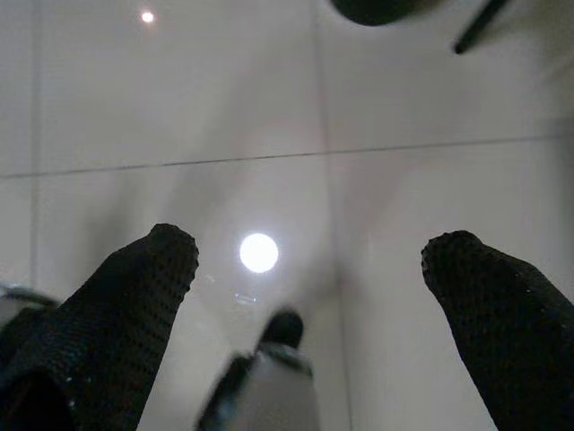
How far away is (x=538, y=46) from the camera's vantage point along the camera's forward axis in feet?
2.711

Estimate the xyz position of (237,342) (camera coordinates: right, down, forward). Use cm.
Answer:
(-8.2, 23.0, 63.0)

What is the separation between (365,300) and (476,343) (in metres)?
0.584

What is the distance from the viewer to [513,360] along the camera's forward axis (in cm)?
6.8

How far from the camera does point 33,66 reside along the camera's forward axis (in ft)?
2.344

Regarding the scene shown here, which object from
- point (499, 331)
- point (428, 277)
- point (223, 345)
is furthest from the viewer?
point (223, 345)

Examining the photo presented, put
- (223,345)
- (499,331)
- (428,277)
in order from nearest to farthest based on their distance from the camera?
(499,331) → (428,277) → (223,345)

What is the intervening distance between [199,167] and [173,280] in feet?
1.985

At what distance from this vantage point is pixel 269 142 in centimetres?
67.2

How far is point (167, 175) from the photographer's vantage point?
2.194 feet

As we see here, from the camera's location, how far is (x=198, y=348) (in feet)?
2.062

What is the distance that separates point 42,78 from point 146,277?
82.5cm

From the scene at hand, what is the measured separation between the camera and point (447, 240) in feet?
0.310

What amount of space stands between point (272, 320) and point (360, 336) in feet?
0.522

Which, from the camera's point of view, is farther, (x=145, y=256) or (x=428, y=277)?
(x=428, y=277)

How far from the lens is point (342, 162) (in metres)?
0.669

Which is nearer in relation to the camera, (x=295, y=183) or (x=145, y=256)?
(x=145, y=256)

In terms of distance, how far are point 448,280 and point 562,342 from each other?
3.1 centimetres

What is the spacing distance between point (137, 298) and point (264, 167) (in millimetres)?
603

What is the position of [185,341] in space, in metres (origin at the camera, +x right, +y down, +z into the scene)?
(-0.174, 0.228, 0.631)

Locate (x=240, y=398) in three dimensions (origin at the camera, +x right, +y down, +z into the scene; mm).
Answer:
(-28, 123, 236)

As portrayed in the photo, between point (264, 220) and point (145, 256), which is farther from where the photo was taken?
point (264, 220)

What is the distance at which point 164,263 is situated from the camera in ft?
0.271
